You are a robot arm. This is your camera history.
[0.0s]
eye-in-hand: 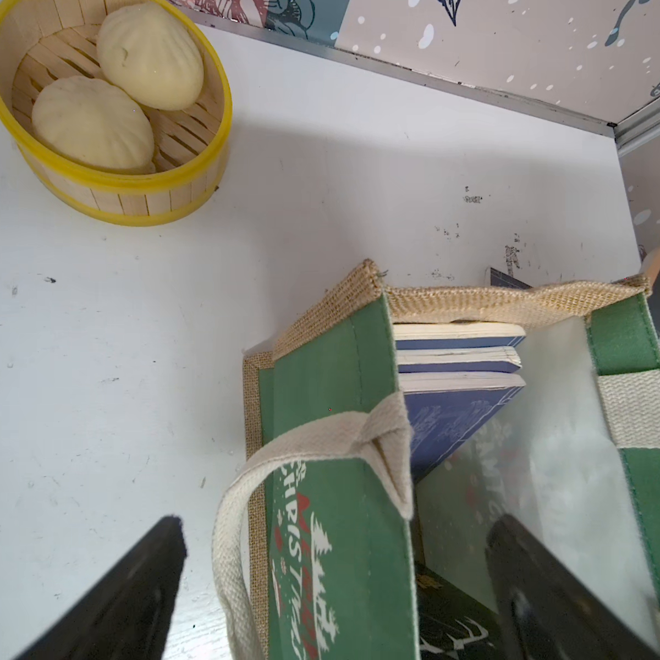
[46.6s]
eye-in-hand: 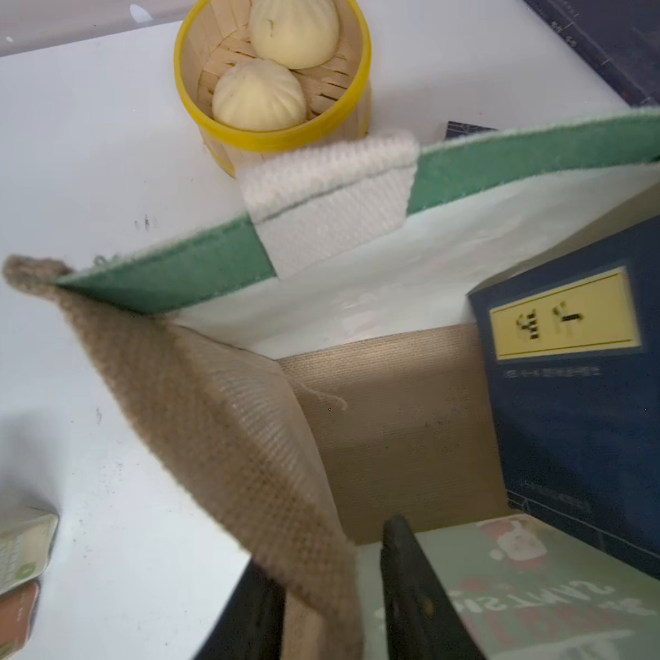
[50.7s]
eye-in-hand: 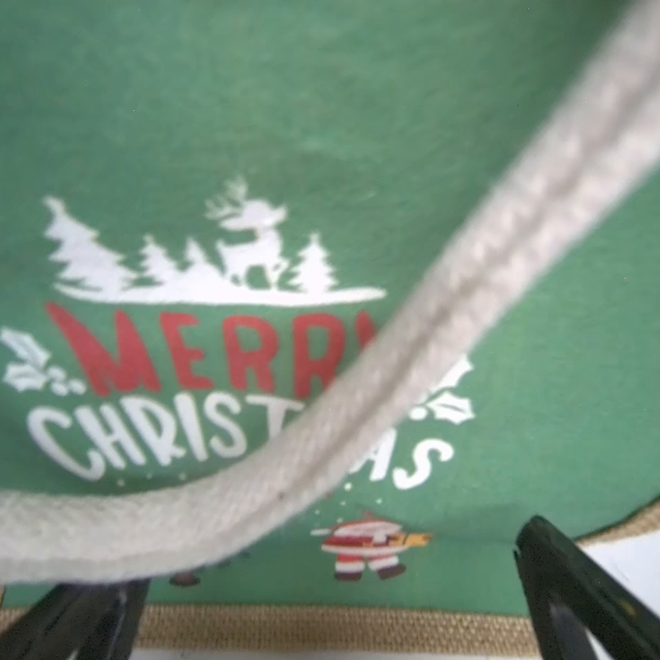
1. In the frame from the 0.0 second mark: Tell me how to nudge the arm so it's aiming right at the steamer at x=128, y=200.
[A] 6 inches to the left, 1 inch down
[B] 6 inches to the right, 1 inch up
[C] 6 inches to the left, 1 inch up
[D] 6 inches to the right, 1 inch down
C
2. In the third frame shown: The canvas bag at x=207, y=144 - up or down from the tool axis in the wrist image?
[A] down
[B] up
B
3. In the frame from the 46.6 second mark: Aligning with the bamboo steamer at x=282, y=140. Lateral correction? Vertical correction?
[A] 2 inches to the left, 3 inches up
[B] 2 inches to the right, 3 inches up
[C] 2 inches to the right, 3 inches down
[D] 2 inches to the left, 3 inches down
A
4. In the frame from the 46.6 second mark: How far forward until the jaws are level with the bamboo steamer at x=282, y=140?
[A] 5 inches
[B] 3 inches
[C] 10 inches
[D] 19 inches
C
